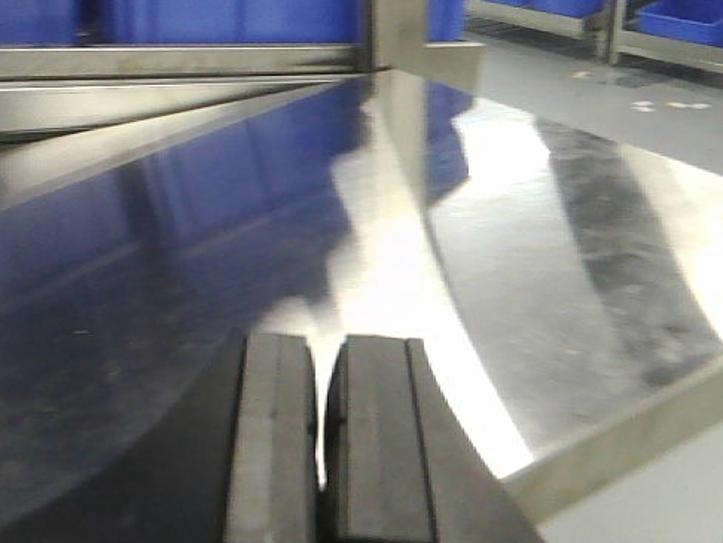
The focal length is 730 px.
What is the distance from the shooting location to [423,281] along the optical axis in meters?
0.42

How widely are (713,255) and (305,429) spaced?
41.6 centimetres

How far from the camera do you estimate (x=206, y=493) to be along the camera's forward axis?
74 mm

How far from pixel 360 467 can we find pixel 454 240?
0.39 m

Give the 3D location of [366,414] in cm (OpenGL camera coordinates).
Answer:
(0.0, -1.8, -9.4)

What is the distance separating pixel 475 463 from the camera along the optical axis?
0.288 feet

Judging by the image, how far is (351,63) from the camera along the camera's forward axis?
2.662 feet

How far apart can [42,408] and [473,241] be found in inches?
10.56

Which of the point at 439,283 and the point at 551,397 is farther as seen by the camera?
the point at 439,283

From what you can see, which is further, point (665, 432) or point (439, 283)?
point (439, 283)

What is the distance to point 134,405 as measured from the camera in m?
0.31

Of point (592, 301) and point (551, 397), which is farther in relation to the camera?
point (592, 301)

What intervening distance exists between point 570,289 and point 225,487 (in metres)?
0.36

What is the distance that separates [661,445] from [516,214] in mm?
194

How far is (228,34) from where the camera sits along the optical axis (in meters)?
0.77

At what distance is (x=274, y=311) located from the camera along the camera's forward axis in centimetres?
38.3

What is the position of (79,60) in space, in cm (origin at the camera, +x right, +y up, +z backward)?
(-26.7, 20.0, -66.5)

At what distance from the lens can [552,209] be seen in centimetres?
50.6

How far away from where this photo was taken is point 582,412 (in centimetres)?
32.2

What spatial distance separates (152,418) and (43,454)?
0.04m

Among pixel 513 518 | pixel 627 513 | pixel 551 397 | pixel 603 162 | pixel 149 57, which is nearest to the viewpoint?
pixel 513 518

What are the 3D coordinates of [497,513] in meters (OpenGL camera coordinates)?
(0.014, -0.025, -0.078)

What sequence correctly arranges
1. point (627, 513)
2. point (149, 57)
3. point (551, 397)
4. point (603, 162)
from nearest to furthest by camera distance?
point (551, 397), point (627, 513), point (603, 162), point (149, 57)
